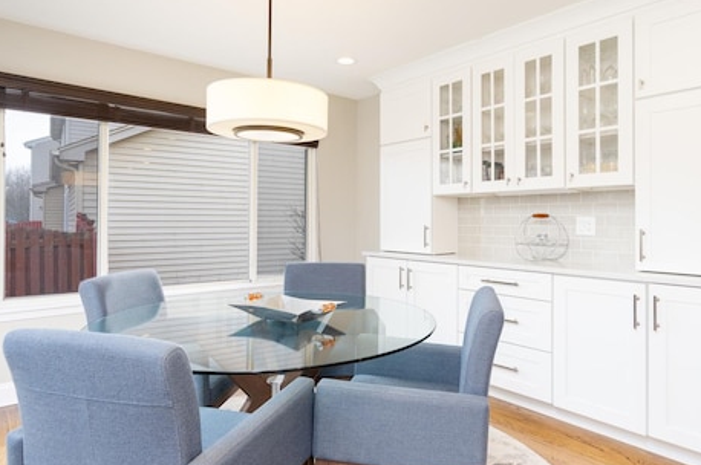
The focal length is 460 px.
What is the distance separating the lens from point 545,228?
330 cm

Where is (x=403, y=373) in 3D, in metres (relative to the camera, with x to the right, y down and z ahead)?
(0.25, 0.66, 2.18)

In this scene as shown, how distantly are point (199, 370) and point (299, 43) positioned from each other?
260cm

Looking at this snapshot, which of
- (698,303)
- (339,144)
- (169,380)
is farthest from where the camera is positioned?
(339,144)

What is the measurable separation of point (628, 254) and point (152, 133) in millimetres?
3641

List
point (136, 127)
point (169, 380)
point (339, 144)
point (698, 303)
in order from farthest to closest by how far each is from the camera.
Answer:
point (339, 144)
point (136, 127)
point (698, 303)
point (169, 380)

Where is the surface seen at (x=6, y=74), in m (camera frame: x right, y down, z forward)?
(-2.22, -1.04, 3.16)

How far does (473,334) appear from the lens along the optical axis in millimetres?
1606

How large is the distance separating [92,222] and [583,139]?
3.52 metres

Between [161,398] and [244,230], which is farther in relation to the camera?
[244,230]

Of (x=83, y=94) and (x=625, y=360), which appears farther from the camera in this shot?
(x=83, y=94)

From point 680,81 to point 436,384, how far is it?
199 centimetres

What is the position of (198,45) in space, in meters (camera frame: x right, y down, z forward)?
(-1.13, -1.41, 3.52)

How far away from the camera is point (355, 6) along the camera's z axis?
2.80m

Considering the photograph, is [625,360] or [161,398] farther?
[625,360]

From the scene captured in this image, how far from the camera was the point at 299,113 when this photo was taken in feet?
6.27

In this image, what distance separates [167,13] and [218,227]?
1822mm

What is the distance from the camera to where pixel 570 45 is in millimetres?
2795

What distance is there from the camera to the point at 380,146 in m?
4.34

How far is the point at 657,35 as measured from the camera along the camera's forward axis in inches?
93.4

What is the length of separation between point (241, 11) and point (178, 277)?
220 cm

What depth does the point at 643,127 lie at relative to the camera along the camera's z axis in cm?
242

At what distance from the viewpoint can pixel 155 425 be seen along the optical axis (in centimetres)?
115
